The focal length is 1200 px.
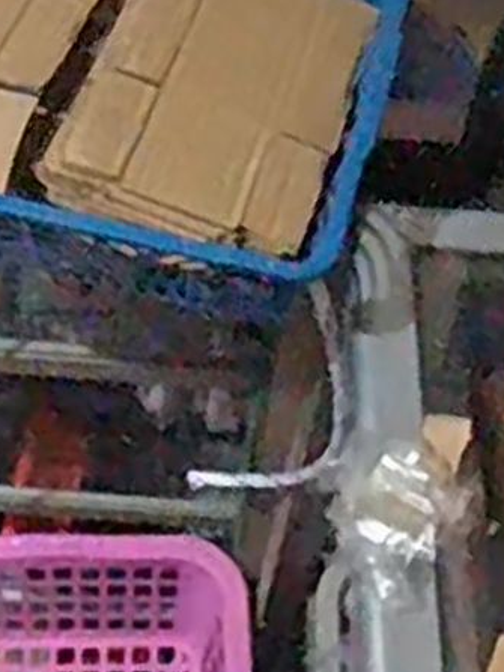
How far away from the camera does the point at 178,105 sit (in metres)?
0.565

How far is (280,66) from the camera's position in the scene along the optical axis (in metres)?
0.599

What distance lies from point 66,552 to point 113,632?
0.263ft

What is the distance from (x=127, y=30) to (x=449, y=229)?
0.192m

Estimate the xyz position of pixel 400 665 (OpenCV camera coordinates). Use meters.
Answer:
(0.058, 0.127, 0.489)

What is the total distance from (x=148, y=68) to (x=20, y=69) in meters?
0.062

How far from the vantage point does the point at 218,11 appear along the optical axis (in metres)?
0.614

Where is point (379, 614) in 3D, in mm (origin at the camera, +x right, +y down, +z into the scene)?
(50, 109, 492)

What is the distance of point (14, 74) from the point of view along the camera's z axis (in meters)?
0.562

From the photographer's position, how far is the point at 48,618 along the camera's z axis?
103.7 centimetres

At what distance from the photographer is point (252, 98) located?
581 mm

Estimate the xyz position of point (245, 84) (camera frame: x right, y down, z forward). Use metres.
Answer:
(-0.003, -0.124, 0.584)

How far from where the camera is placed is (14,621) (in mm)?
1030

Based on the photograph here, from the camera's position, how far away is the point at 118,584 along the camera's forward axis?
3.384ft

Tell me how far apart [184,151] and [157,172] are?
1.7 centimetres

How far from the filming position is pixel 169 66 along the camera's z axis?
1.901 ft

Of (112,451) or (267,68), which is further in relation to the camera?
(112,451)

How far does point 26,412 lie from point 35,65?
57.7 centimetres

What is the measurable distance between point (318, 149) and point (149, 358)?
313 mm
